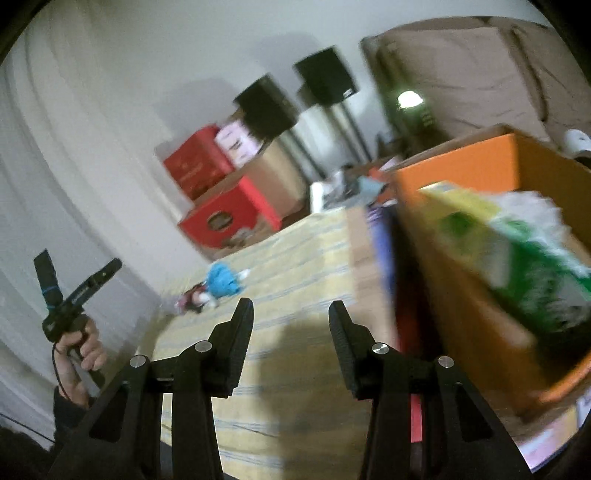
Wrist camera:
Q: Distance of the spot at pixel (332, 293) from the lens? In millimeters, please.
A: 264 mm
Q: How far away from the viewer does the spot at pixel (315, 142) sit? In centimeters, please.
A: 102.2 cm
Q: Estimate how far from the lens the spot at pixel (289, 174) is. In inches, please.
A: 34.0 in
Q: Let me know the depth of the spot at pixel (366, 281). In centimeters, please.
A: 25.3 cm
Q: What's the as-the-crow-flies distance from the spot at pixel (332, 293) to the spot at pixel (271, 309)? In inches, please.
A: 3.6 in
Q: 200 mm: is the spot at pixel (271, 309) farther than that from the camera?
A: Yes
